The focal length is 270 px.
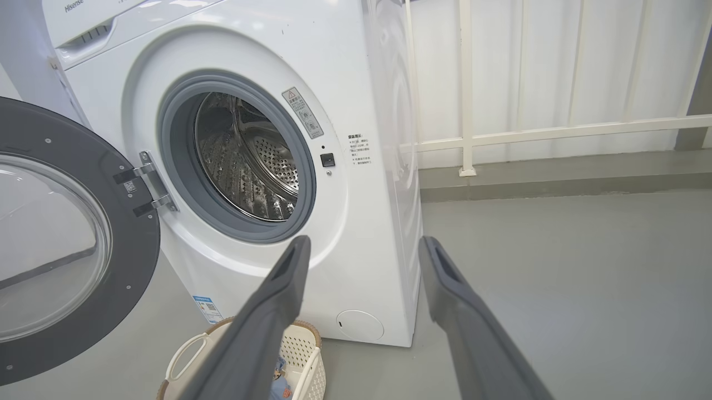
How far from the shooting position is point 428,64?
104.0 centimetres

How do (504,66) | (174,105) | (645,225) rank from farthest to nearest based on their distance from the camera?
(504,66)
(645,225)
(174,105)

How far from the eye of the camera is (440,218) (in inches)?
41.40

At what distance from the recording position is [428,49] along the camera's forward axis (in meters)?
1.015

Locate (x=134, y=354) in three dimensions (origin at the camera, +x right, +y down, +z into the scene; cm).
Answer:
(-58.8, 42.5, 71.5)

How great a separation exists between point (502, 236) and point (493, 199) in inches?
10.84

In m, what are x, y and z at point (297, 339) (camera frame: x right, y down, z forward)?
(-0.110, 0.290, 0.554)

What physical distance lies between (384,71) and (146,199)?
1.659ft

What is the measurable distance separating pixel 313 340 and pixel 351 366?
0.390ft

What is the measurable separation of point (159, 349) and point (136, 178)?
498 mm

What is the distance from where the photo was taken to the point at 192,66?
0.417 metres

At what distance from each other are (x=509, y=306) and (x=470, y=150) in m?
0.665

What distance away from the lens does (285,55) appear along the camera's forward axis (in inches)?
14.01

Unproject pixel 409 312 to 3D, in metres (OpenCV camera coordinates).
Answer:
(0.112, 0.224, 0.527)

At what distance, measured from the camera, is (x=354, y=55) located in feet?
1.094

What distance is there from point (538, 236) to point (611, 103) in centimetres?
55.8

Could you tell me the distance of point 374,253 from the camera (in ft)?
1.524

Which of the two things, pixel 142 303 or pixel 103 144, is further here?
pixel 142 303

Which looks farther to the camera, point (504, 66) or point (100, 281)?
point (504, 66)

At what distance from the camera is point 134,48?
407mm

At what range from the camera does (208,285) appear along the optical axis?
65.1cm

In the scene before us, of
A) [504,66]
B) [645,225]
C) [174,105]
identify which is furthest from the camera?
[504,66]

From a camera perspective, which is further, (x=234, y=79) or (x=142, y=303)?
(x=142, y=303)
